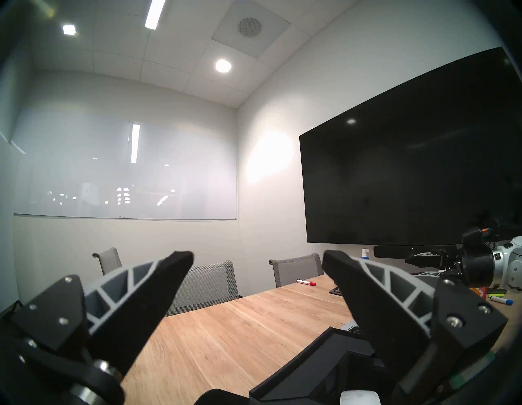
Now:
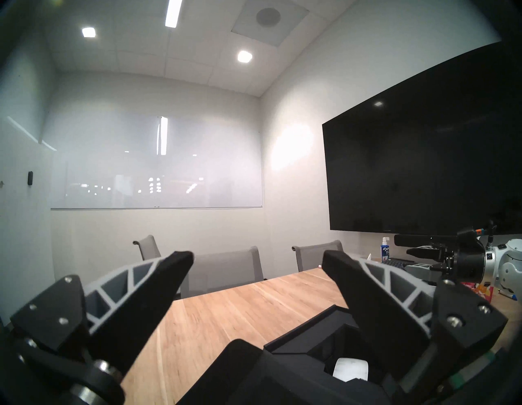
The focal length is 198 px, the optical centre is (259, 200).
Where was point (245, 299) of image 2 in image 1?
[218, 321]
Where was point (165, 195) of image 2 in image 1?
[134, 206]
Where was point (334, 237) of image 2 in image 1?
[311, 250]
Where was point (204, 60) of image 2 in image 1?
[182, 67]
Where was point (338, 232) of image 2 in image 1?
[315, 244]
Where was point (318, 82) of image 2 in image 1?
[296, 95]
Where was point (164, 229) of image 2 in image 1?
[130, 242]
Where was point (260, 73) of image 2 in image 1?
[238, 84]
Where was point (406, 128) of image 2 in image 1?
[385, 139]
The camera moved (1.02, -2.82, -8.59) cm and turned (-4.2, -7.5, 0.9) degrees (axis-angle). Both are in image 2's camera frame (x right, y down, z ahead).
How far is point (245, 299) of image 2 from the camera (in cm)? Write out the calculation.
Match in image 1: (218, 321)
Lens distortion: too large to triangulate
Depth by eye: about 82.9 cm
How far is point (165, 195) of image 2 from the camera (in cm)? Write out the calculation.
Match in image 1: (134, 206)
Lens distortion: too large to triangulate
Depth by eye: about 244.6 cm
